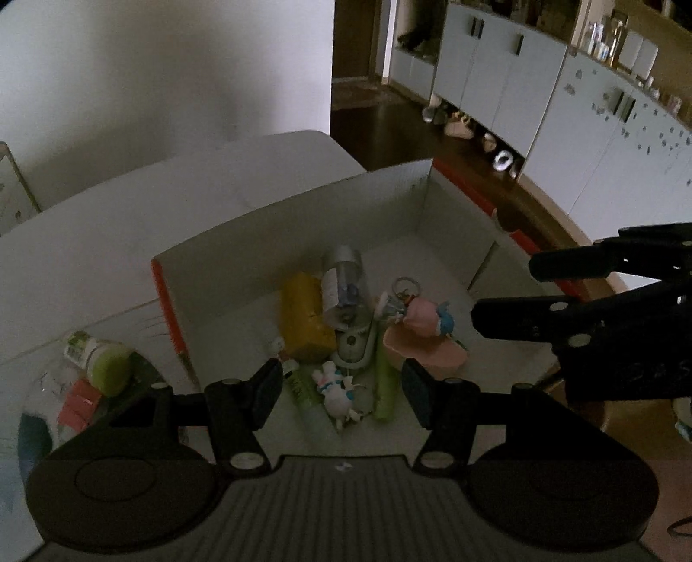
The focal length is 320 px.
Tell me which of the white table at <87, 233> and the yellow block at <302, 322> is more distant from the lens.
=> The white table is further.
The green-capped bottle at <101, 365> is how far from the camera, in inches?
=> About 9.1 inches.
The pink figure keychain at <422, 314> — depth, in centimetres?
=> Its depth is about 27.4 centimetres.
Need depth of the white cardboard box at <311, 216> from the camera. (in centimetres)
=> 28.3 centimetres from the camera.
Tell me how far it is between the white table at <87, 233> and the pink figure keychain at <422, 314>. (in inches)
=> Roughly 19.0 inches.
